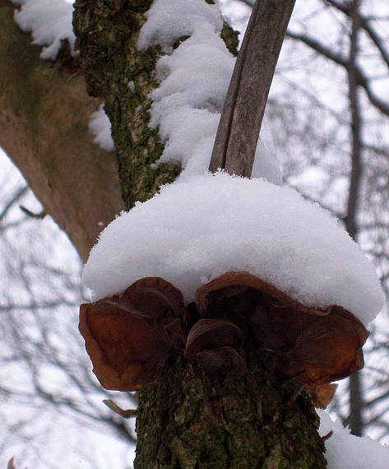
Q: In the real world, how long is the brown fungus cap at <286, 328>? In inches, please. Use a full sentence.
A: The longest side of the brown fungus cap at <286, 328> is approximately 2.9in.
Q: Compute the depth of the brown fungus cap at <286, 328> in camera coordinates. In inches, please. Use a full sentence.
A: The brown fungus cap at <286, 328> appears at a camera distance of 13.3in.
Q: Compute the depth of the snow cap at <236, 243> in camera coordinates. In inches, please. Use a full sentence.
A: Judging by eye, the snow cap at <236, 243> is 12.9in from the camera.
